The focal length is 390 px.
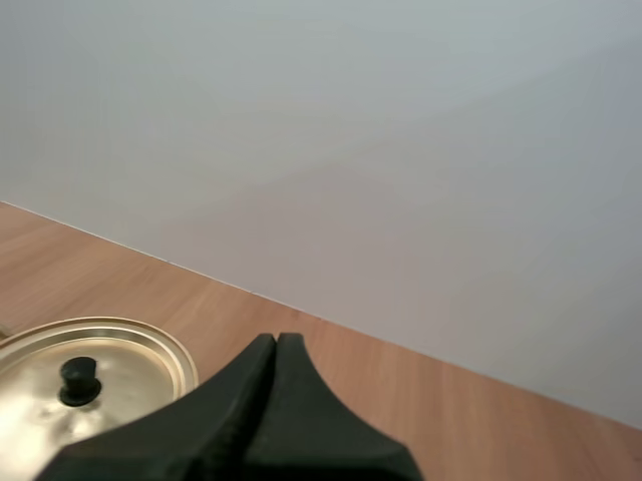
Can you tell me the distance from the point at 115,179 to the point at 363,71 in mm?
375

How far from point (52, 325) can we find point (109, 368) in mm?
72

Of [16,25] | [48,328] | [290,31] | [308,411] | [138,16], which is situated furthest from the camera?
[16,25]

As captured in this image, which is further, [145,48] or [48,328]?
[145,48]

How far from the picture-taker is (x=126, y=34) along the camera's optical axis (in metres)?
0.455

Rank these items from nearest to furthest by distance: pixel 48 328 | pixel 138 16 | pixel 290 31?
pixel 48 328 → pixel 290 31 → pixel 138 16

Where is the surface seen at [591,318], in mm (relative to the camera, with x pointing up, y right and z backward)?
(-88, 320, -460)

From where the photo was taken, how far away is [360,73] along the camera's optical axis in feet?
1.350

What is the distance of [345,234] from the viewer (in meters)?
0.495

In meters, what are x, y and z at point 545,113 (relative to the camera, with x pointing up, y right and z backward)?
(0.131, 0.222, -0.386)

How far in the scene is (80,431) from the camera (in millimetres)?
264

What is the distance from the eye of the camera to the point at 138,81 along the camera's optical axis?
47.6cm

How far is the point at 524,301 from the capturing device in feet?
1.550

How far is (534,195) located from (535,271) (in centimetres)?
9.3

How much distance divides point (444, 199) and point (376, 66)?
164 millimetres

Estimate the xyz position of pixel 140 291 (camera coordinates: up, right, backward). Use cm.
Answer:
(-6.2, -24.3, -51.5)

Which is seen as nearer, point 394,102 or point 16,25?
point 394,102

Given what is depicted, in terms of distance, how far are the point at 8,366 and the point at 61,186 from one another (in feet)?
1.186

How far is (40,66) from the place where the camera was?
50.1 cm

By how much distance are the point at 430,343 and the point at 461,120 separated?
293 millimetres

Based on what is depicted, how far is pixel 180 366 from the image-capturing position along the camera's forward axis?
33.3cm

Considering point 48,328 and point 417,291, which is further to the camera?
point 417,291

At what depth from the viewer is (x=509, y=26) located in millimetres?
363
